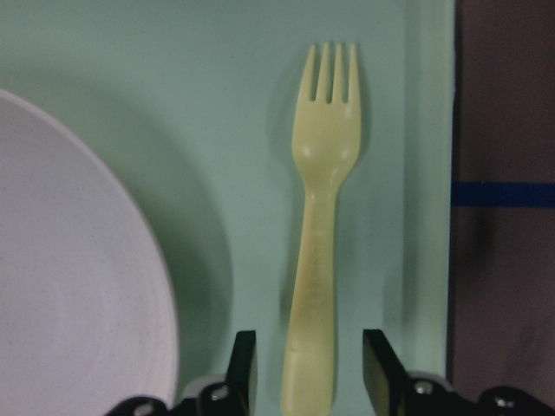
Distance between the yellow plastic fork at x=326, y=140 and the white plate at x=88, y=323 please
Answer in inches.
5.2 in
